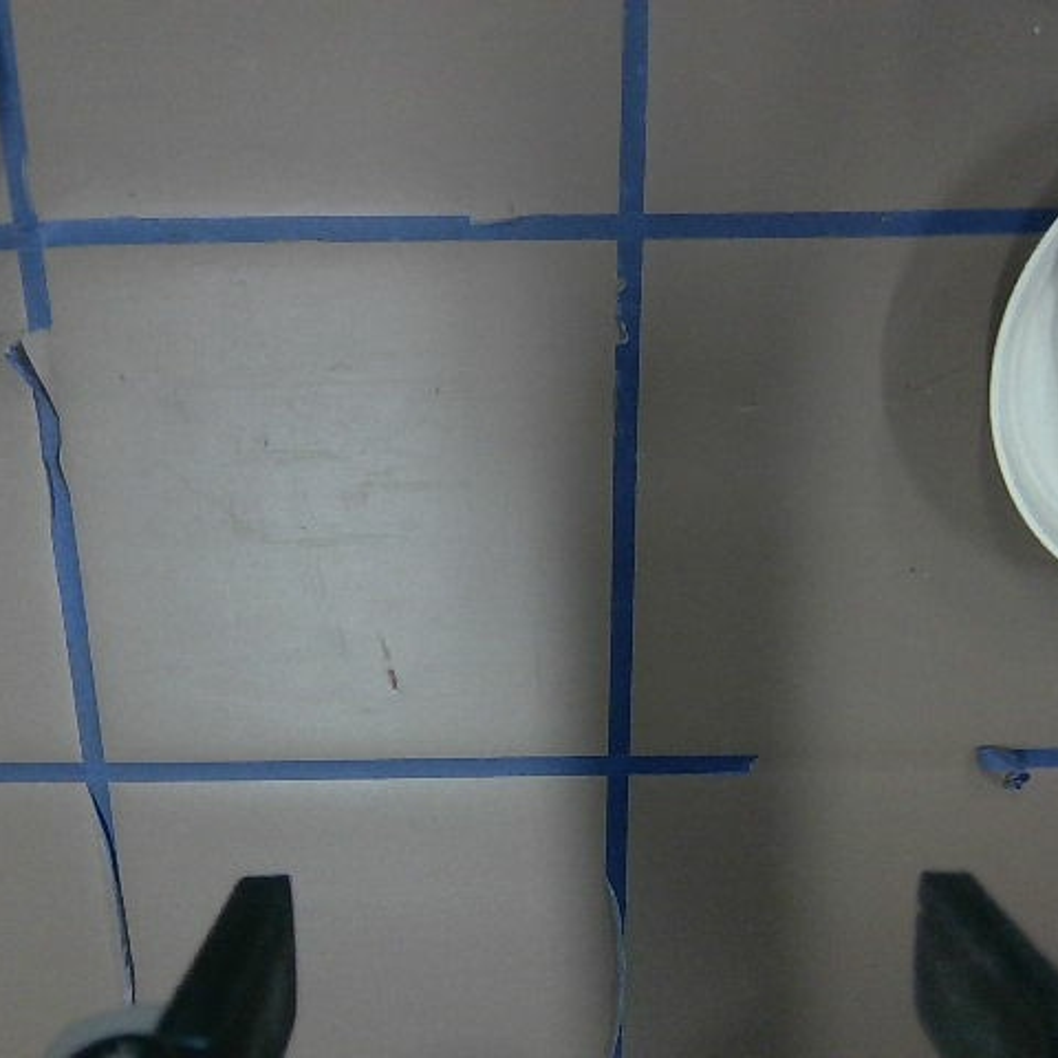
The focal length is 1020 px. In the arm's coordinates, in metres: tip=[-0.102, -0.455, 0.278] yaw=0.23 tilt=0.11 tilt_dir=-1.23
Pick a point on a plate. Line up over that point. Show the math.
Plate: pixel (1050, 441)
Where the gripper would land: (541, 519)
Error right in the image ≈ 0.209 m
Error up in the image ≈ 0.030 m
Image right, in the arm's axes = (cos(yaw), sin(yaw)) = (cos(0.23), sin(0.23)) = (0.974, 0.228)
Image up, in the arm's axes = (-sin(yaw), cos(yaw)) = (-0.228, 0.974)
Move = error right × image right + error up × image up = 0.209 × (0.974, 0.228) + 0.030 × (-0.228, 0.974) = (0.197, 0.077) m
Target = tip + move = (-0.102, -0.455) + (0.197, 0.077) = (0.095, -0.378) m
Distance to move = √(0.197² + 0.077²) = 0.212 m
Lined up to begin with (within 0.02 m)? 0.212 ≥ 0.02, so no
